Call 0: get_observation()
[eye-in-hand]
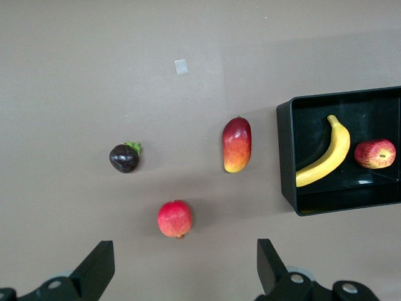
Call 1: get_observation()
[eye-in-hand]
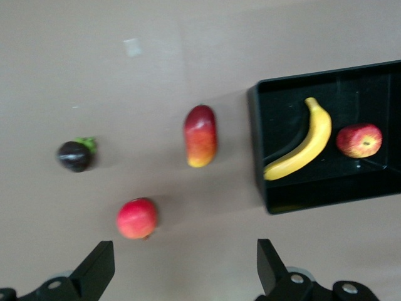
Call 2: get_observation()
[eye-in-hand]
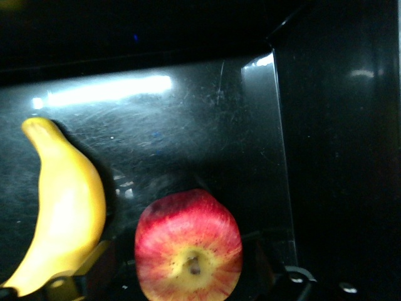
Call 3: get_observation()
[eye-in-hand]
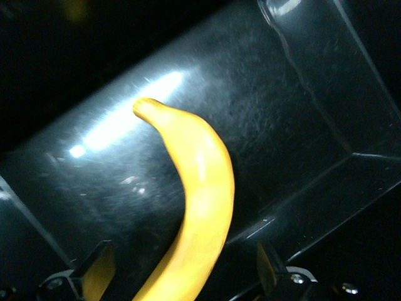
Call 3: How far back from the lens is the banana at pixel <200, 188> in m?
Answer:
0.159
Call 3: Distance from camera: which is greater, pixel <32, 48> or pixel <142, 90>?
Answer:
pixel <142, 90>
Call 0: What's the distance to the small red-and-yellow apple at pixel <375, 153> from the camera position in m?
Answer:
0.522
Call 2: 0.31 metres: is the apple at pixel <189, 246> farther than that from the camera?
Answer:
nope
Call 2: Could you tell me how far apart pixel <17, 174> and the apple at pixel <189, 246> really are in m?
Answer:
0.134
